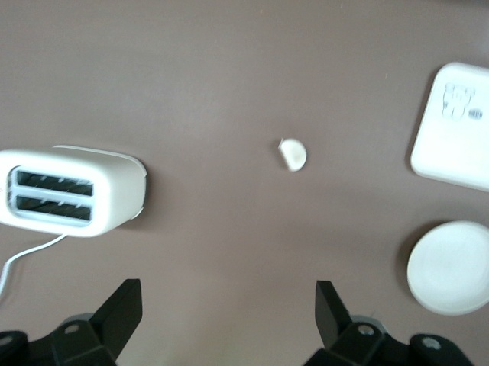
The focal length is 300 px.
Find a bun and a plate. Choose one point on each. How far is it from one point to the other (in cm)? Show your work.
Bun: pixel (293, 154), depth ≈ 59.8 cm
Plate: pixel (451, 268), depth ≈ 63.2 cm
Gap in the image plane ≈ 42.4 cm
Depth gap = 63.2 - 59.8 = 3.4 cm
Total distance = √(gap in the image plane² + depth gap²) = √(42.4² + 3.4²) = 42.5 cm
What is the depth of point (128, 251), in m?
0.652
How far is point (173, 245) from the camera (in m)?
0.647
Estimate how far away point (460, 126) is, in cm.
58.9
